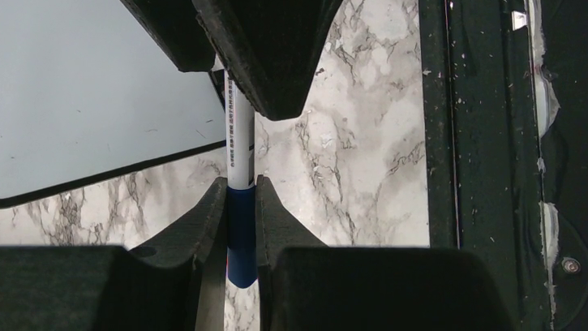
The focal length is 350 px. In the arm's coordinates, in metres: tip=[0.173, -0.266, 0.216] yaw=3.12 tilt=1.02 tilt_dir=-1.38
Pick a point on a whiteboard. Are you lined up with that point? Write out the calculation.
Whiteboard: pixel (71, 108)
Going straight down, the gripper lands at: (316, 182)
Error right in the picture ≈ -0.157 m
Error up in the picture ≈ 0.055 m
Picture right, in the arm's axes = (cos(yaw), sin(yaw)) = (cos(3.12), sin(3.12)) = (-1.000, 0.022)
Picture up, in the arm's axes = (-sin(yaw), cos(yaw)) = (-0.022, -1.000)
Move = error right × picture right + error up × picture up = -0.157 × (-1.000, 0.022) + 0.055 × (-0.022, -1.000) = (0.156, -0.058) m
Target = tip + move = (0.173, -0.266) + (0.156, -0.058) = (0.329, -0.324) m
Distance to move = √(0.156² + (-0.058)²) = 0.166 m
Lined up (within 0.02 m)? 0.166 ≥ 0.02, so no
